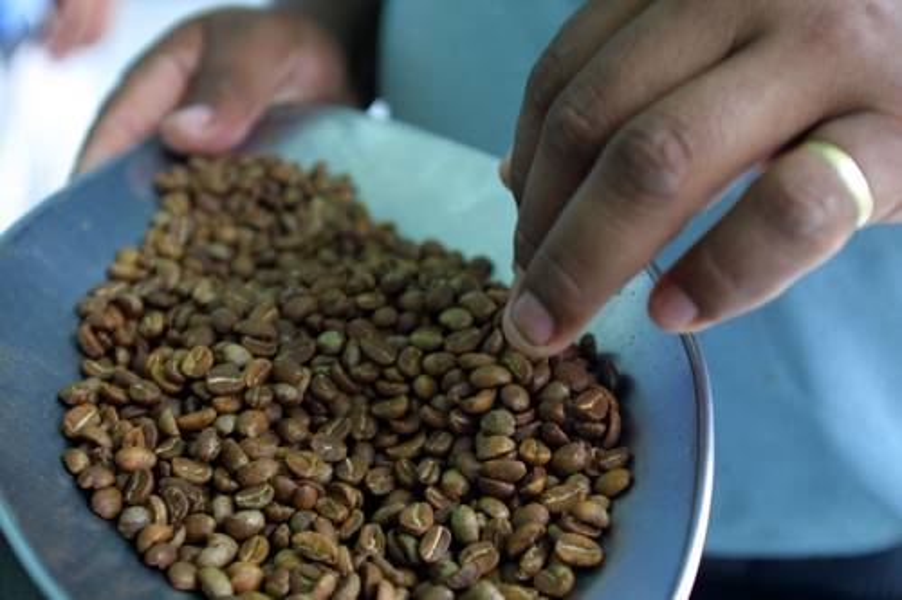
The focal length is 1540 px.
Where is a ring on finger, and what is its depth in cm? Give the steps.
Position in the image: (846, 177)
Endpoints: (819, 141), (872, 213)
Size in pixels = √((872 - 819)² + (213 - 141)²) = 89 px
Actual size ≈ 1.8 cm
Distance from the camera = focal length · actual size / size in pixels = 1540 · 1.8 / 89 = 31.1 cm
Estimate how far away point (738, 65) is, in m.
0.315
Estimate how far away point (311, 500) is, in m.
0.383
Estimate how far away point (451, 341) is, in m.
0.424
